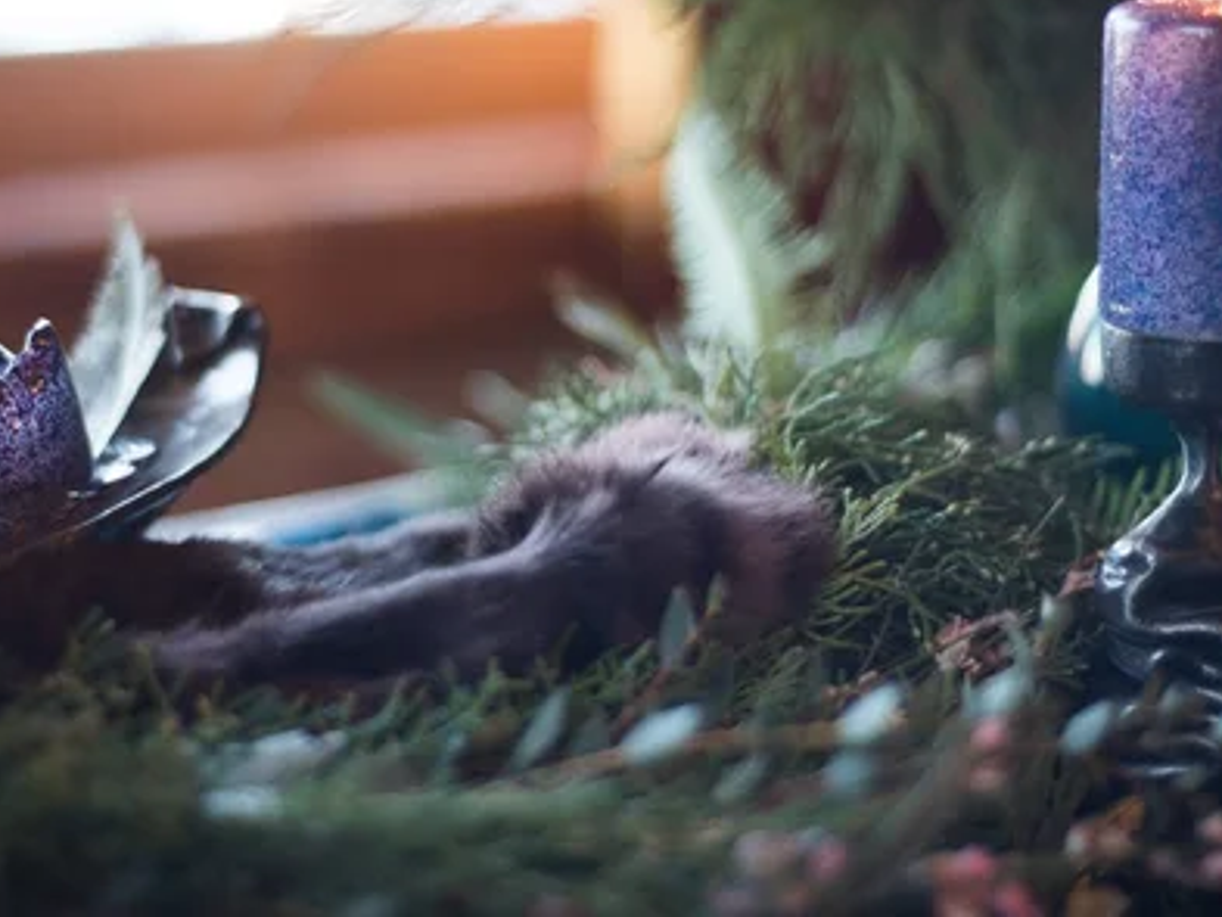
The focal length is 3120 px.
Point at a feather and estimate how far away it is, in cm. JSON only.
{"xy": [119, 334], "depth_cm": 71.6}
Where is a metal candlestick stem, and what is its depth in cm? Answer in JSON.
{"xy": [1211, 557], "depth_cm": 64.5}
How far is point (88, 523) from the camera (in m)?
0.624
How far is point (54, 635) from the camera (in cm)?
60.2
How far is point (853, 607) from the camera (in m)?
0.653
